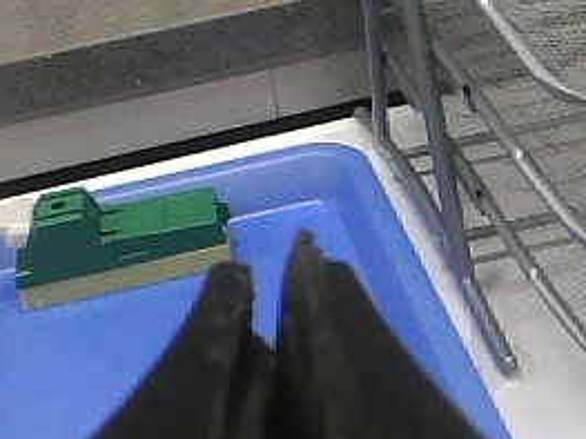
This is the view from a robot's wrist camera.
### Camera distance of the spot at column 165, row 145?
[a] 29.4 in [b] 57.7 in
a

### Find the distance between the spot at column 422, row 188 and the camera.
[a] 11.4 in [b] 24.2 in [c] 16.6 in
b

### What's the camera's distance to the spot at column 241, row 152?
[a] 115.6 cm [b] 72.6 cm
b

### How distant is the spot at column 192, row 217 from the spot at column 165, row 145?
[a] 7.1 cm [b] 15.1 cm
b

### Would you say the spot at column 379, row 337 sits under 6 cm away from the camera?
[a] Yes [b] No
b

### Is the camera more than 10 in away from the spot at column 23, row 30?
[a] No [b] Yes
b

